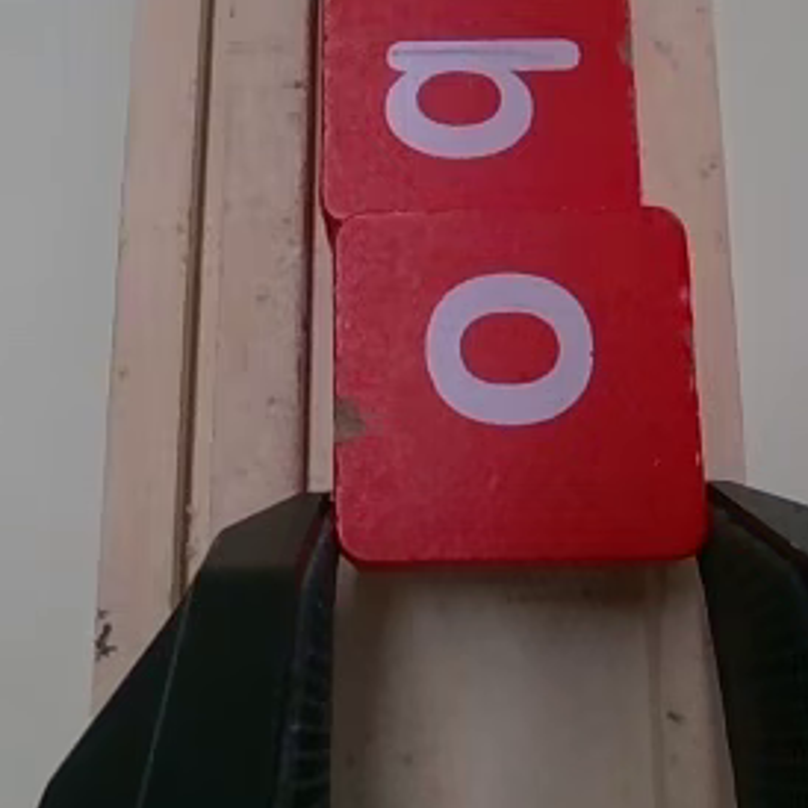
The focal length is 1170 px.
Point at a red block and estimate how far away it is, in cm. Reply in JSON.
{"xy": [514, 352], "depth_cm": 9.3}
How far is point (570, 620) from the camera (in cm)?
10.4
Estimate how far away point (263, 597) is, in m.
0.078
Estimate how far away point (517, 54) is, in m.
0.110
